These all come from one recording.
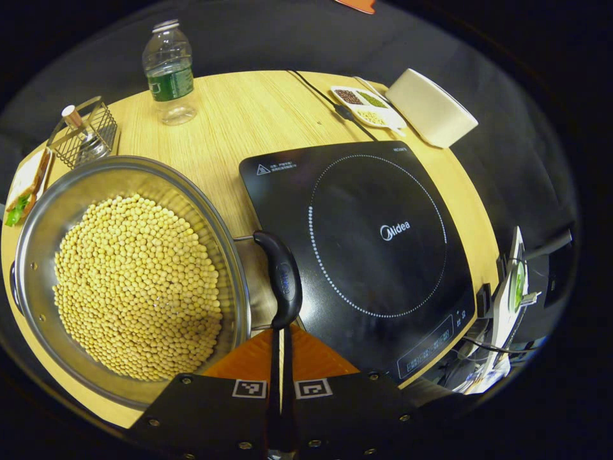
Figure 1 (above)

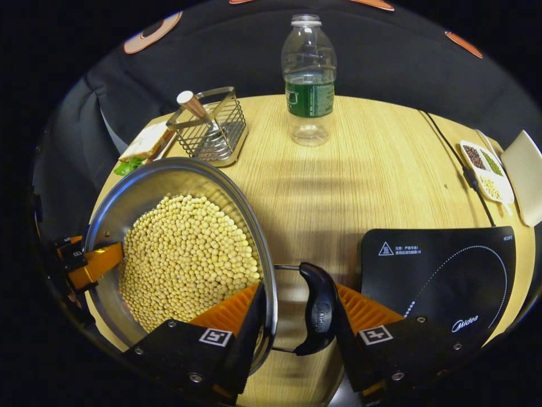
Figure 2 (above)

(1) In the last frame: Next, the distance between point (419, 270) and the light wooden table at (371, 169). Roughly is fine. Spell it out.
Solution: fifteen centimetres
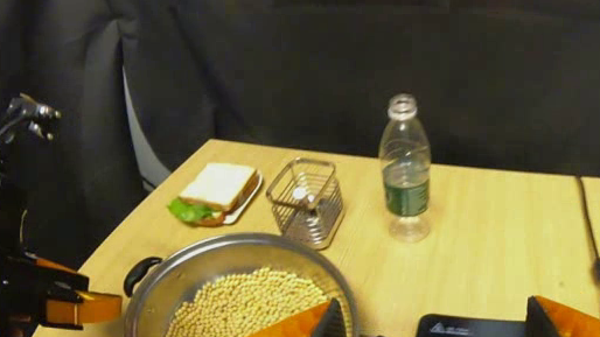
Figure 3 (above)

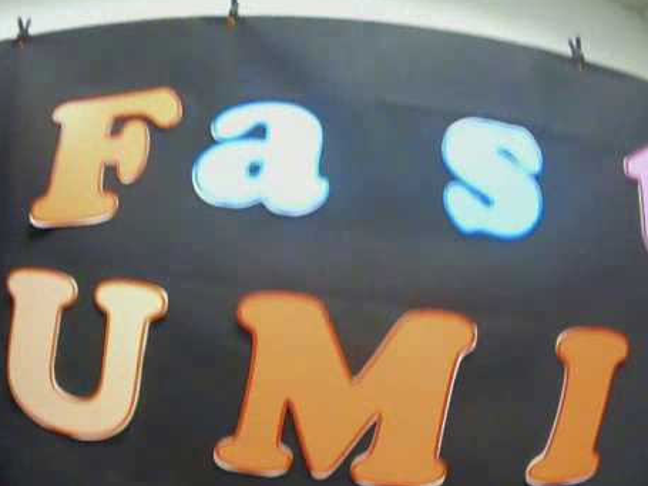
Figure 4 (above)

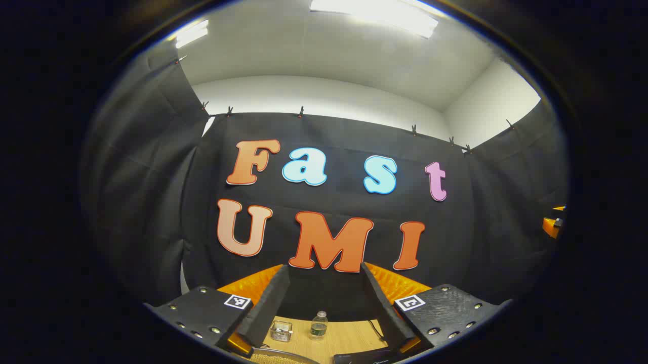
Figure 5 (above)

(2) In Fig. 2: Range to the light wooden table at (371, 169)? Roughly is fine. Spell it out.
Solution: twenty-one centimetres
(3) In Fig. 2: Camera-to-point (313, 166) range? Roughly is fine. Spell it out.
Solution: twenty-two centimetres
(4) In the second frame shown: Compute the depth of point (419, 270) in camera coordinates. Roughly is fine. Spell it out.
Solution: ten centimetres
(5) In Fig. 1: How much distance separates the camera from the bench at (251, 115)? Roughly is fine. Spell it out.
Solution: twenty-six centimetres
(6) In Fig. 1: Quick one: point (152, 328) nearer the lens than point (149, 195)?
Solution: yes
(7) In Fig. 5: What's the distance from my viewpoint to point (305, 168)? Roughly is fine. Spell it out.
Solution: seventy centimetres
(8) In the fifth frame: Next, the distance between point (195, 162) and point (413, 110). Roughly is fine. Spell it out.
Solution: two hundred twenty centimetres
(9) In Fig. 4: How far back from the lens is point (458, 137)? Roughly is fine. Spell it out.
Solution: fifty-four centimetres
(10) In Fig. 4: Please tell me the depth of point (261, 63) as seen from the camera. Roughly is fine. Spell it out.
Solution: fifty-five centimetres
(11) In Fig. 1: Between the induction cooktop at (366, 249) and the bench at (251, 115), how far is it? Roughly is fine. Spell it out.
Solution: twenty-seven centimetres
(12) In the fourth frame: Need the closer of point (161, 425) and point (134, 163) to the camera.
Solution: point (161, 425)
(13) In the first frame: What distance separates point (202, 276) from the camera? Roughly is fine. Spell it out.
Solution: sixteen centimetres
